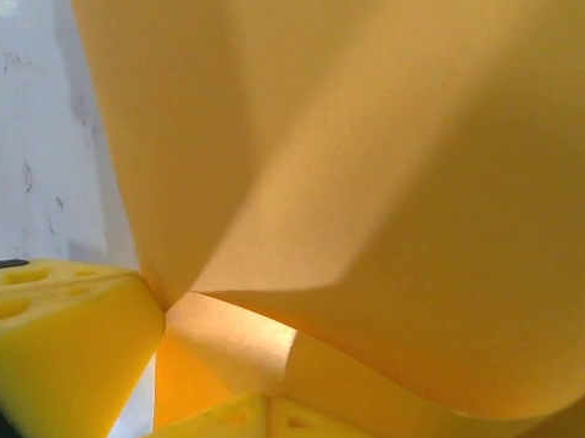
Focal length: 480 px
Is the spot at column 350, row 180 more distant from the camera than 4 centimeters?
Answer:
yes
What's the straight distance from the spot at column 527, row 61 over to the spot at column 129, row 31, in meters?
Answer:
0.073 meters
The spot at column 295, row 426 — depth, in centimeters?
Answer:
7.6 centimeters
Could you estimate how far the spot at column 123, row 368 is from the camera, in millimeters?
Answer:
96 millimeters
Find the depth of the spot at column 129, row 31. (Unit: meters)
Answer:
0.092 meters
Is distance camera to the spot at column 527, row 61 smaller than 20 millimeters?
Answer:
no
